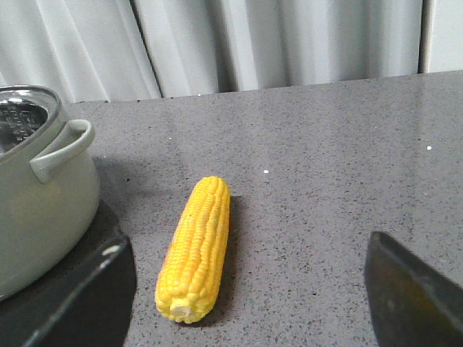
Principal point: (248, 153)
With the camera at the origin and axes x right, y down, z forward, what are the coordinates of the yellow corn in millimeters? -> -45, 99, 298
